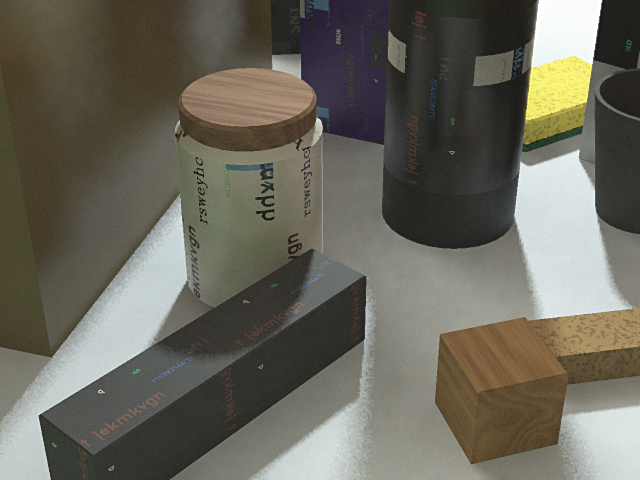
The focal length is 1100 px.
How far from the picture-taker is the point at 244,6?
82.0 cm

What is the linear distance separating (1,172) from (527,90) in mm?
314

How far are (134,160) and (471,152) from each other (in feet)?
0.673

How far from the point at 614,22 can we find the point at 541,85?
11.4 centimetres

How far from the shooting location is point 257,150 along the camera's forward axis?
1.897 ft

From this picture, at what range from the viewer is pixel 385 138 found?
2.288 feet

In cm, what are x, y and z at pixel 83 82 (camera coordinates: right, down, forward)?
(-12.8, -8.5, 59.4)

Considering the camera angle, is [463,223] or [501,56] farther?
[463,223]

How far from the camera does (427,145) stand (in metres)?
0.663

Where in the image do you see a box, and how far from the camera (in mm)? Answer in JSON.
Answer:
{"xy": [594, 344], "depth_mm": 585}

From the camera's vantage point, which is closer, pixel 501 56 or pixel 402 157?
pixel 501 56

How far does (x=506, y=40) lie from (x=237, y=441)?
0.887ft

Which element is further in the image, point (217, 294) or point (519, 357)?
point (217, 294)

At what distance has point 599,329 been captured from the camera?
23.46 inches

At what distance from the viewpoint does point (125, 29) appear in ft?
2.077

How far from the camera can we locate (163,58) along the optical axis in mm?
692

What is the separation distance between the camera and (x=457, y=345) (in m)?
0.543

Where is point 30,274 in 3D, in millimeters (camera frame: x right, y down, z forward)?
(-153, 18, 580)

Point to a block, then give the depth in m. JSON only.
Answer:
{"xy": [500, 389], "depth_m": 0.517}
